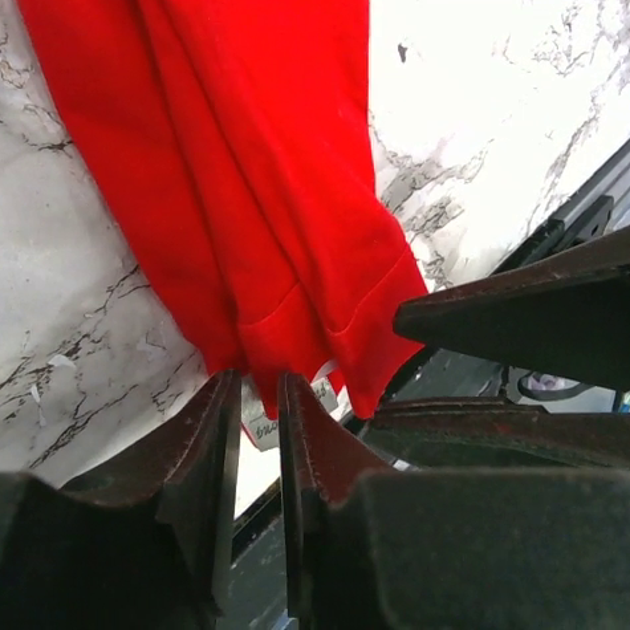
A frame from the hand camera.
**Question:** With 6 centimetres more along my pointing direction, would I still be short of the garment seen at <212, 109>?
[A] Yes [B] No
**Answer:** [B]

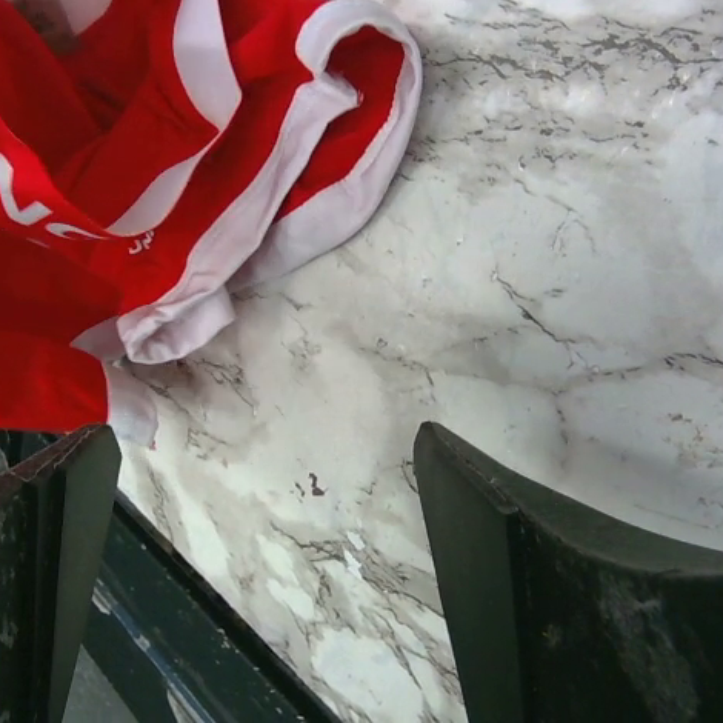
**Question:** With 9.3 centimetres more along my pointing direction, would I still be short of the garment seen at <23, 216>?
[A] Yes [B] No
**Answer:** [B]

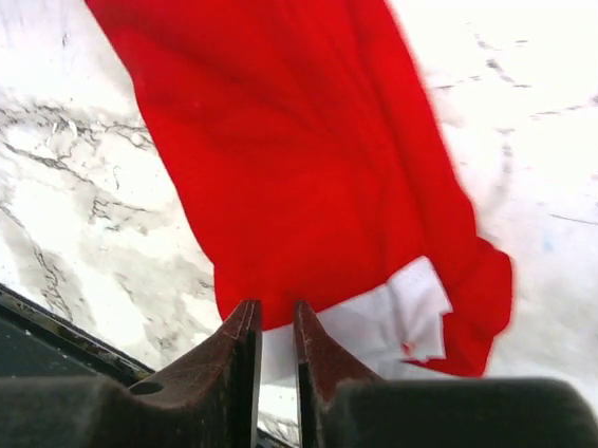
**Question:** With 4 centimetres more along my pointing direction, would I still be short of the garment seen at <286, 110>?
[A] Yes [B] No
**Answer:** [A]

